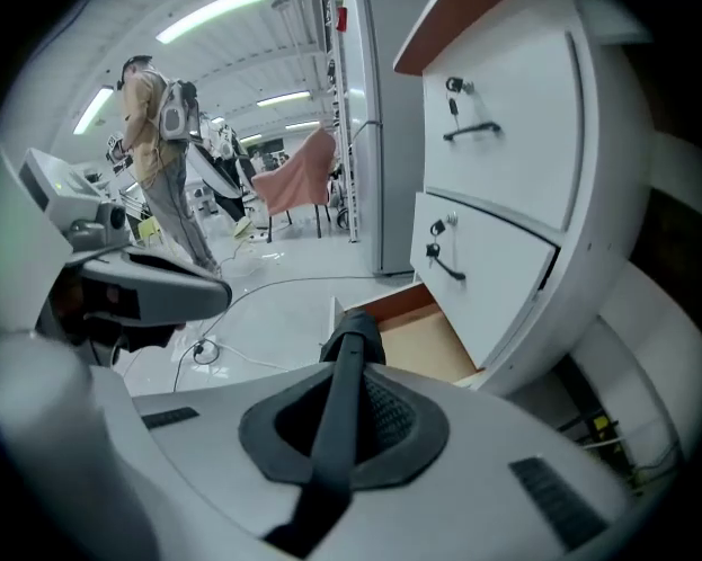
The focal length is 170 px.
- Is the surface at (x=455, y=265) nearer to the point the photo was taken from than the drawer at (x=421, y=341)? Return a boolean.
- True
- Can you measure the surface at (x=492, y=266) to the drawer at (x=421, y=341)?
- 32.3 centimeters
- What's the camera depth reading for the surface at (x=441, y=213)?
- 26.5 centimeters
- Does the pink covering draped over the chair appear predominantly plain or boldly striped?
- The pink covering appears predominantly plain.
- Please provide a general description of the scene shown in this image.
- The image shows a wide-angle view of a bright indoor workspace with a glossy pale floor and long ceiling lights. White furniture with black handles stands on the right, while a person wearing a backpack stands on the left. Grey and black robotic equipment occupies the foreground, and cables run across the floor.
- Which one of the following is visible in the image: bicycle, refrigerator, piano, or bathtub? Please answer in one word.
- Refrigerator
